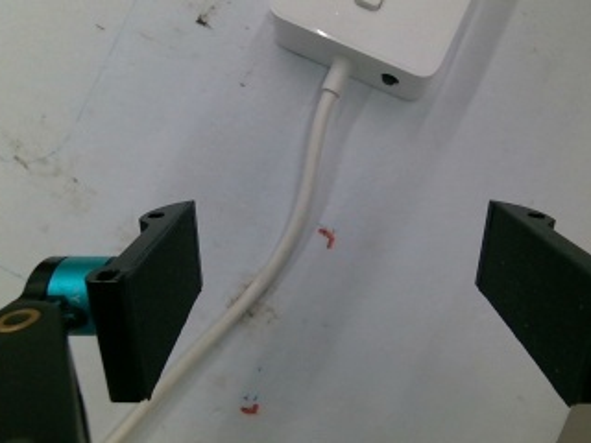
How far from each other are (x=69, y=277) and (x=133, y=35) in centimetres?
18.7

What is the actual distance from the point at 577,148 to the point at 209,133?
191mm

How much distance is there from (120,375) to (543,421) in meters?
0.209

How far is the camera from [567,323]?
7.5 cm

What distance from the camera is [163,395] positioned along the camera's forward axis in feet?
0.679

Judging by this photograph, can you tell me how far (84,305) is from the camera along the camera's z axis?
0.256 feet

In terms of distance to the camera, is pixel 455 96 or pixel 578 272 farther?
pixel 455 96

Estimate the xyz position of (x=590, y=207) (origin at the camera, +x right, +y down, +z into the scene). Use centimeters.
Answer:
(15.0, -0.7, 19.8)

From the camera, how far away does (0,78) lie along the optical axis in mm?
227

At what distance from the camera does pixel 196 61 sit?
0.218m

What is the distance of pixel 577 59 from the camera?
203mm

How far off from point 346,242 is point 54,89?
18.1cm

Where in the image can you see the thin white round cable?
[307,196]

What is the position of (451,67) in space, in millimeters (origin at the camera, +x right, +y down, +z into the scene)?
(82, -81, 207)

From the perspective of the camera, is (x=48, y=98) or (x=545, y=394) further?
(x=48, y=98)

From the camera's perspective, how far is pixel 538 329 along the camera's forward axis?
84 mm

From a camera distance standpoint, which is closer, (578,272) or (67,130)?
(578,272)

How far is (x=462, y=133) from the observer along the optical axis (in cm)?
20.5
